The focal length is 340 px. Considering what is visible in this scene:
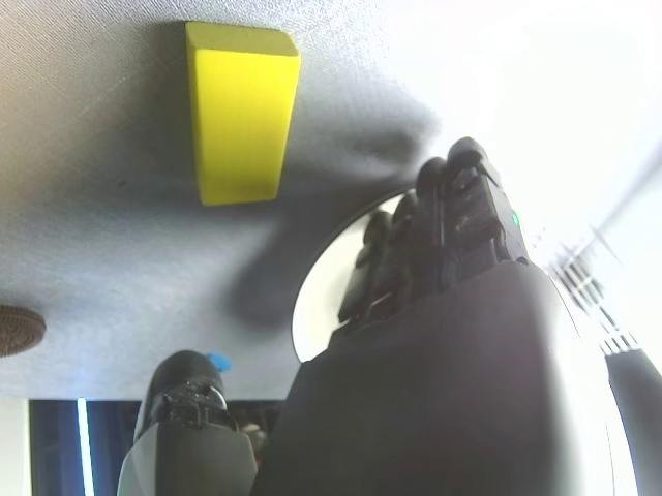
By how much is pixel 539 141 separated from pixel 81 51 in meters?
0.224

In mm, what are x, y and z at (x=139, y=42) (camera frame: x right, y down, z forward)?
(-61, -63, 95)

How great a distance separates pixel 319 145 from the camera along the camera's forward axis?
0.487 feet

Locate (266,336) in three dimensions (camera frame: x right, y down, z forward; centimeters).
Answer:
(-8.0, 6.5, 30.9)

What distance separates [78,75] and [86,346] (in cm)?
18.0

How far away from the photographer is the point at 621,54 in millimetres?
177

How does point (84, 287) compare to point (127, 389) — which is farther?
point (127, 389)

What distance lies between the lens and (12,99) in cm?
9.4

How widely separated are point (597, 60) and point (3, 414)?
633 millimetres

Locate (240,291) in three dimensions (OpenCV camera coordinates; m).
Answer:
(-0.075, 0.018, 0.224)

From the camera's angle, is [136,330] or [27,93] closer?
[27,93]

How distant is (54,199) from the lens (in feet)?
0.407

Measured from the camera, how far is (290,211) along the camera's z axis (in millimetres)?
176

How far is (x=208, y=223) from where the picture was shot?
0.160 meters

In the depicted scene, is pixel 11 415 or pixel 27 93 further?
pixel 11 415

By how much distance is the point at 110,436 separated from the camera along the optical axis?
1.619 ft

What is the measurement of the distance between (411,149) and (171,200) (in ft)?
0.375

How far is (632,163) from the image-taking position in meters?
0.293

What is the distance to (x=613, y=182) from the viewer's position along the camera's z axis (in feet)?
1.024

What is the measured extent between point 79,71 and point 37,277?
105mm

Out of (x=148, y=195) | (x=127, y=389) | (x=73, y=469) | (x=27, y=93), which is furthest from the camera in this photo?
(x=73, y=469)

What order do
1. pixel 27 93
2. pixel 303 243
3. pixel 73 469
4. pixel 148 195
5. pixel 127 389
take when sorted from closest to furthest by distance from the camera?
pixel 27 93 → pixel 148 195 → pixel 303 243 → pixel 127 389 → pixel 73 469

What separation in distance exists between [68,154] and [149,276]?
78 mm
